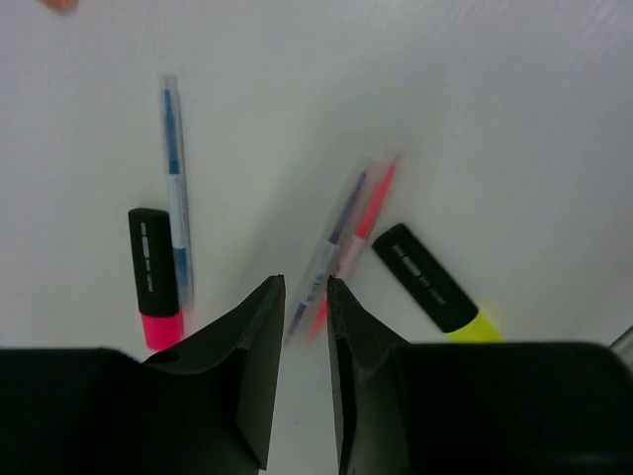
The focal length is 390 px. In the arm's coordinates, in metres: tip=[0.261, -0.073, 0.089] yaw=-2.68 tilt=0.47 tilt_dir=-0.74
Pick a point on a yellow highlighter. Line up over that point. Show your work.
Yellow highlighter: at (432, 293)
Going straight down, the gripper lands at: (333, 210)
Error right in the picture: about 0.061 m
Error up in the picture: about -0.044 m
Picture right, in the arm's axes = (cos(yaw), sin(yaw)) = (cos(-2.68), sin(-2.68)) = (-0.895, -0.445)
Picture up, in the arm's axes = (-sin(yaw), cos(yaw)) = (0.445, -0.895)
Move = error right * picture right + error up * picture up = 0.061 * (-0.895, -0.445) + (-0.044) * (0.445, -0.895) = (-0.074, 0.012) m
Goal = tip + move = (0.261, -0.073) + (-0.074, 0.012) = (0.187, -0.061) m
Distance to move = sqrt((-0.074)^2 + 0.012^2) = 0.075 m
Lined up to begin with (within 0.02 m)? 0.075 >= 0.02, so no
